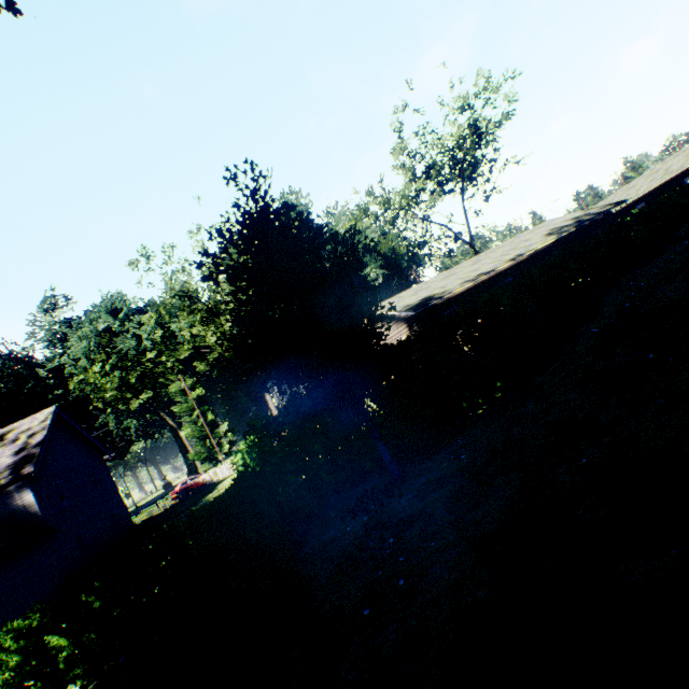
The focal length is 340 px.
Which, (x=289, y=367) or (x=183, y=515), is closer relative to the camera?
(x=289, y=367)

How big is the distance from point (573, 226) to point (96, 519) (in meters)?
39.9

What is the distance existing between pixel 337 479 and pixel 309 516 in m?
1.27

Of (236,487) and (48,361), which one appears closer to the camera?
(236,487)

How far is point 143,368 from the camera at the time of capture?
59.5 meters

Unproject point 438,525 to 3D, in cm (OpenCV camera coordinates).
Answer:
(164, 315, 598)

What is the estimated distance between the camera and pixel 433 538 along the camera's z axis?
5.70 meters

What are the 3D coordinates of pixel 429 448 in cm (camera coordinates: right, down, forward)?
(250, 307, 1020)

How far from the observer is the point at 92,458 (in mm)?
27422

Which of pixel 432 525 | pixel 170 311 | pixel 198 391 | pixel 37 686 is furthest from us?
pixel 170 311

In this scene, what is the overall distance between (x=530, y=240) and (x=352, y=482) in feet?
81.3

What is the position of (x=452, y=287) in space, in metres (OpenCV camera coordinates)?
(6.99, -3.65, 22.27)

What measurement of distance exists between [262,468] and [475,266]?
21940mm

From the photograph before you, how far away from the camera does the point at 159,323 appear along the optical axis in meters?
59.1

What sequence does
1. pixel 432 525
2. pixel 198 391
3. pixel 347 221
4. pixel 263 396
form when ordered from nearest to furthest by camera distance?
1. pixel 432 525
2. pixel 198 391
3. pixel 347 221
4. pixel 263 396

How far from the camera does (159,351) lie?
199 feet

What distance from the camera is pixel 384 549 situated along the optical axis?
618 cm

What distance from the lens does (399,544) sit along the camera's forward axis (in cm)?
608

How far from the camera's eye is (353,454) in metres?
9.77

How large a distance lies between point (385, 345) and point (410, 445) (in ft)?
13.0

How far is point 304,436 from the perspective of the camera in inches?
386

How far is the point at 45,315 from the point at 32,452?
47823mm

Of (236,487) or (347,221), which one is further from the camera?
(347,221)
